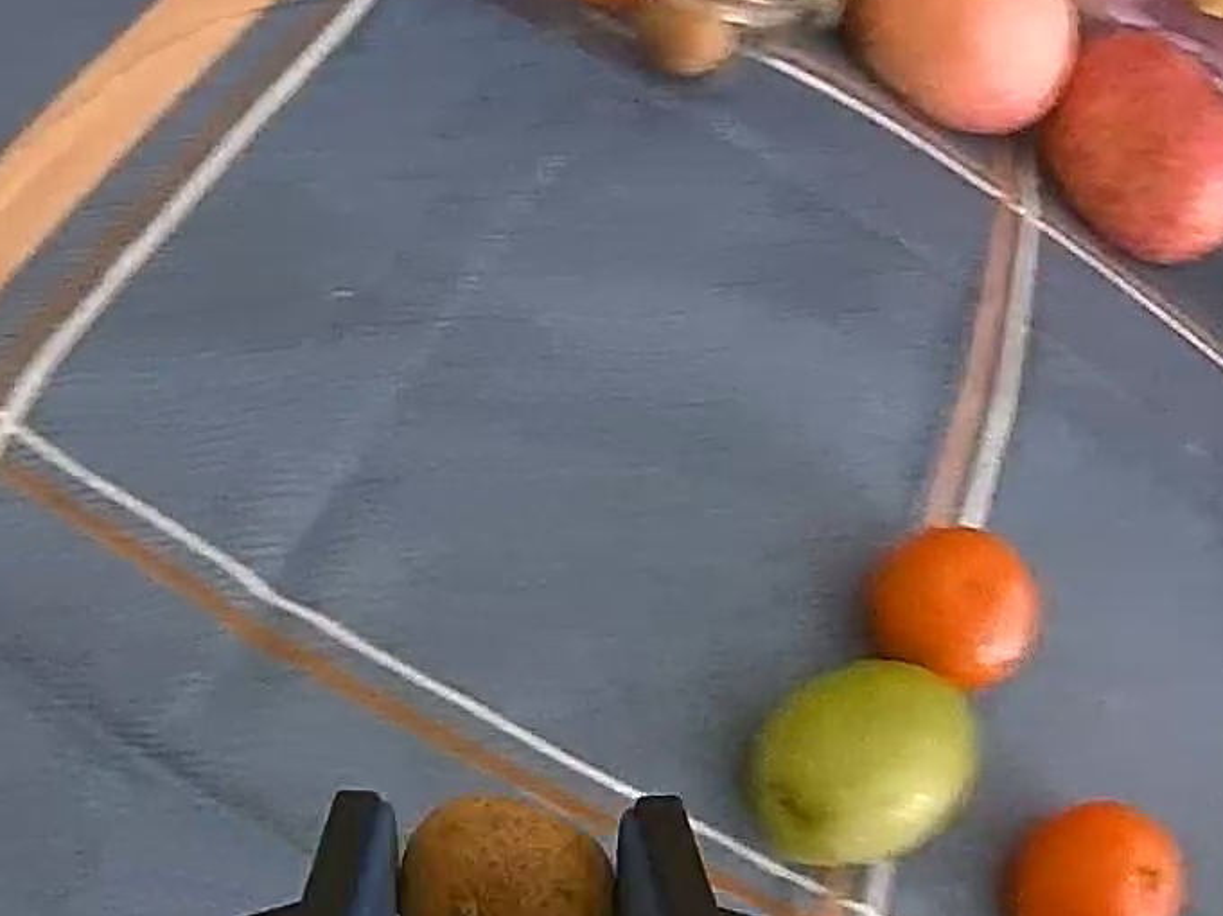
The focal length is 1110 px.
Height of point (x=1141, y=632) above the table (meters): 0.000
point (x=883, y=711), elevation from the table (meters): 0.029
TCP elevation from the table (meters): 0.066
